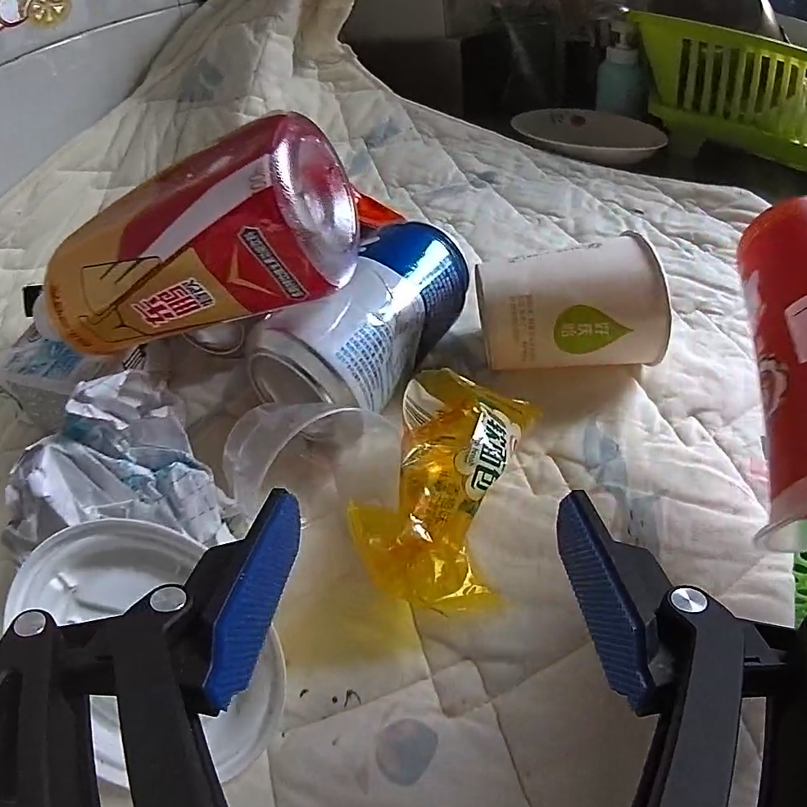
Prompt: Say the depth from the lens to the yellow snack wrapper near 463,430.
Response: 15.8 cm.

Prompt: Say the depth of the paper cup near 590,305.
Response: 21.3 cm.

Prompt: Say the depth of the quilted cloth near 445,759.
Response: 12.4 cm.

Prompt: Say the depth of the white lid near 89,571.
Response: 12.9 cm.

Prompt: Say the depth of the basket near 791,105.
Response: 41.5 cm.

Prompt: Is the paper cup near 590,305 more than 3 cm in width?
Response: Yes.

